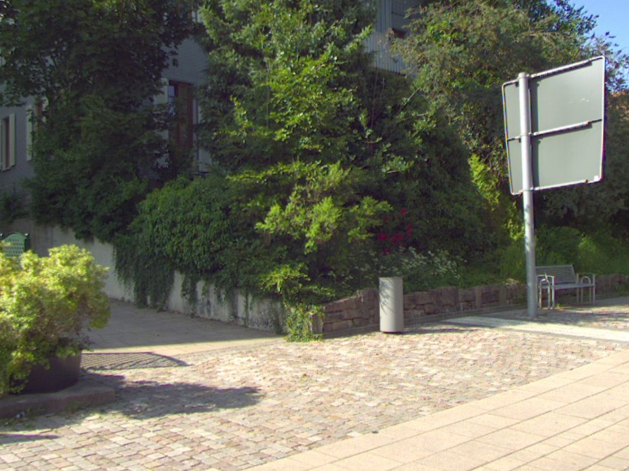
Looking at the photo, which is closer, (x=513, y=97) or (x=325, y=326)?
(x=325, y=326)

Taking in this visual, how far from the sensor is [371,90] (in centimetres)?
1477

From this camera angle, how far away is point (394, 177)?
13.9 m

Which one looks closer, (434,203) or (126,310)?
(126,310)

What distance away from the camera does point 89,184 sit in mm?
14106

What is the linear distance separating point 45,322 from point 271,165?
6065 millimetres

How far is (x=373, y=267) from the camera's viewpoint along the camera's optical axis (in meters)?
12.3

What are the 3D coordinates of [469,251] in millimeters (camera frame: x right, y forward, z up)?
(3372, 15440, -323)

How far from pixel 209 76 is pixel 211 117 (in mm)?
827

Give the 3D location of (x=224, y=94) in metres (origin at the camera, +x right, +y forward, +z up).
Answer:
(-1.85, 14.09, 2.79)

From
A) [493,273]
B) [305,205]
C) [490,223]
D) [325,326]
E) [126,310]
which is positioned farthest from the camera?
[490,223]

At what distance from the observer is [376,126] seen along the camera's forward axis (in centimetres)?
1419

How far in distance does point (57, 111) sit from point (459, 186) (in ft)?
29.8

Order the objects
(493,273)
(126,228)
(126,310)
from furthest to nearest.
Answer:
(493,273), (126,228), (126,310)

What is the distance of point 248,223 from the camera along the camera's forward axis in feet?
36.7

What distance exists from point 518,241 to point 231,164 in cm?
679

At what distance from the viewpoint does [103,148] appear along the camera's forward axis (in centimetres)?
1413

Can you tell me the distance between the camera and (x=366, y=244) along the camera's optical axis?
518 inches

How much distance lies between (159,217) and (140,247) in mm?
1616

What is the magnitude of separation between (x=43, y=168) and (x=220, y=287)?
6.50 metres

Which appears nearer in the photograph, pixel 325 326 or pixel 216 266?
pixel 325 326

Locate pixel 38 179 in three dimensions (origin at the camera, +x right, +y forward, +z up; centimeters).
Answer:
(-621, 1524, 122)

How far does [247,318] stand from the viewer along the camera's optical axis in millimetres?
10974
